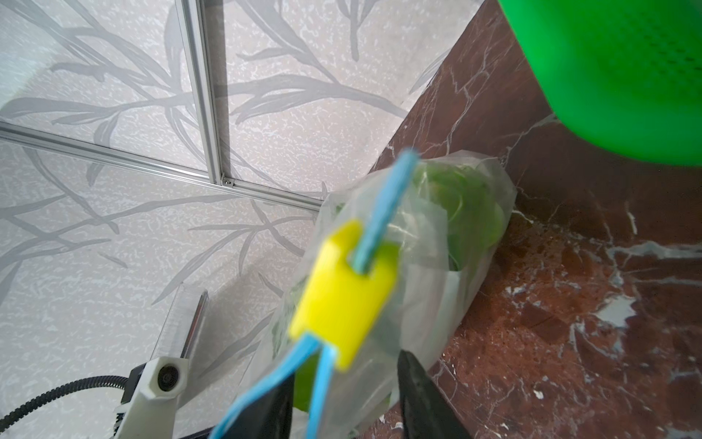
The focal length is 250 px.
Input: Using the camera on my hand, how far up or down is the green basket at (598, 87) from where I point?
Output: Up by 8.9 cm.
Input: What's the left-right separation from the fingertips to the green basket?
Output: Right by 10.6 cm.
Input: Suppose you drive the end effector forward by 3 cm. Would you still come up short of the green basket? (yes/no)
Output: Yes.
